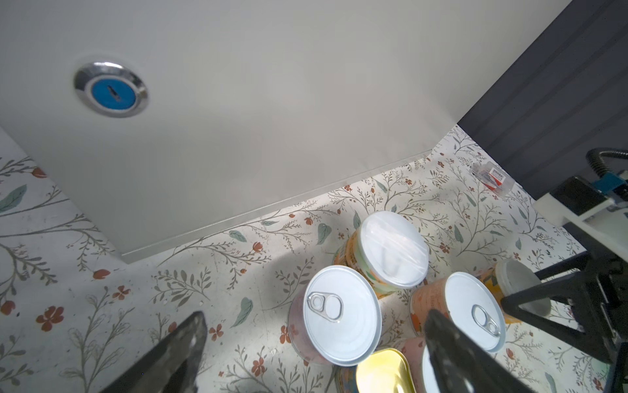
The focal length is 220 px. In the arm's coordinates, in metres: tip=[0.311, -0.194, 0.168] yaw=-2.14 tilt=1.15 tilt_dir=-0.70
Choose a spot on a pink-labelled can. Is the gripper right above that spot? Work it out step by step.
Pink-labelled can: at (334, 314)
Spot straight below the gripper: (266, 357)
Gap right in the picture ≈ 0.048 m
Gap up in the picture ≈ 0.025 m
Picture right, in the arm's axes = (cos(yaw), sin(yaw)) = (cos(-2.14), sin(-2.14)) = (-0.539, -0.842)
Picture up, in the arm's axes = (-sin(yaw), cos(yaw)) = (0.842, -0.539)
Move = gap right × picture right + gap up × picture up = 0.048 × (-0.539, -0.842) + 0.025 × (0.842, -0.539) = (-0.005, -0.054) m
New position = tip + move = (0.311, -0.194) + (-0.005, -0.054) = (0.306, -0.248) m
Length of the move = √((-0.005)² + (-0.054)²) = 0.054 m
Lined up (within 0.02 m)? 0.054 ≥ 0.02, so no
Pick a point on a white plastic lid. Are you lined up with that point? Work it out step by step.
White plastic lid: at (393, 246)
Spot straight below the gripper: (266, 357)
Gap right in the picture ≈ 0.102 m
Gap up in the picture ≈ 0.078 m
Picture right, in the arm's axes = (cos(yaw), sin(yaw)) = (cos(-2.14), sin(-2.14)) = (-0.539, -0.842)
Picture up, in the arm's axes = (-sin(yaw), cos(yaw)) = (0.842, -0.539)
Move = gap right × picture right + gap up × picture up = 0.102 × (-0.539, -0.842) + 0.078 × (0.842, -0.539) = (0.011, -0.128) m
New position = tip + move = (0.311, -0.194) + (0.011, -0.128) = (0.322, -0.322) m
Length of the move = √(0.011² + (-0.128)²) = 0.128 m
Lined up (within 0.02 m)? 0.128 ≥ 0.02, so no
